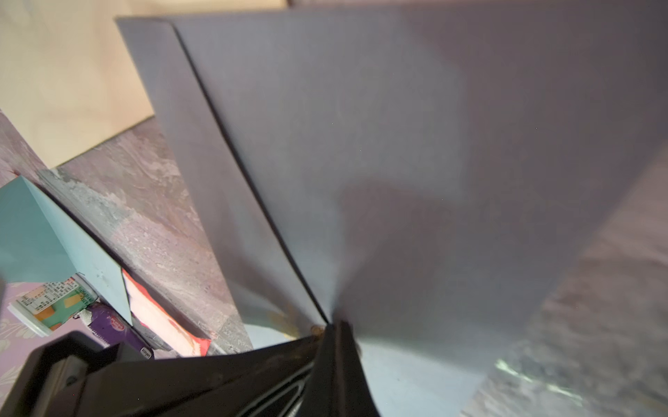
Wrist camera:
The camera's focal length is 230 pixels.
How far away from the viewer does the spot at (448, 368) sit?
Around 0.080 meters

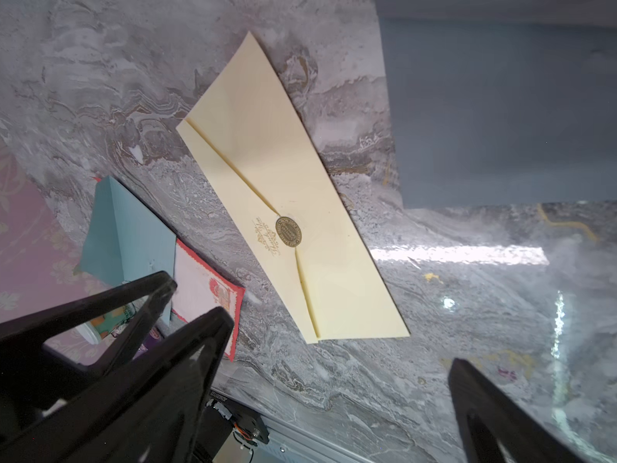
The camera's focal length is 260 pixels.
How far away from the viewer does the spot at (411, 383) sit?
Around 0.222 meters

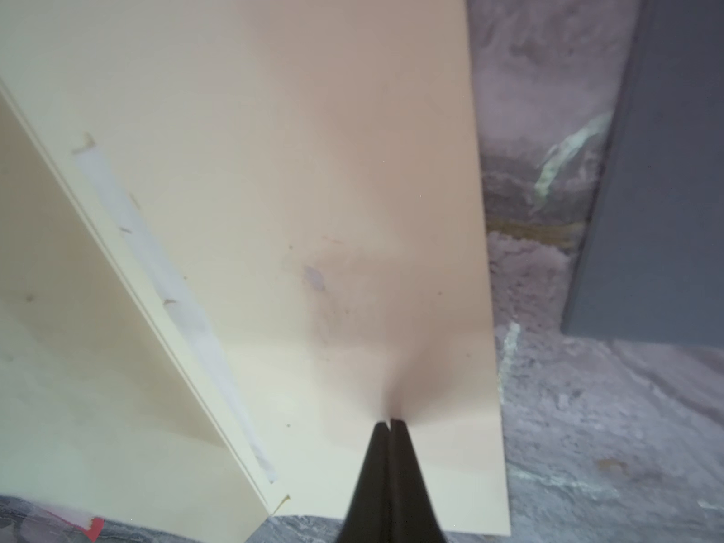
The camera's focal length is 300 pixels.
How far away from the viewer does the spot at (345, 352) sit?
Around 0.096 meters

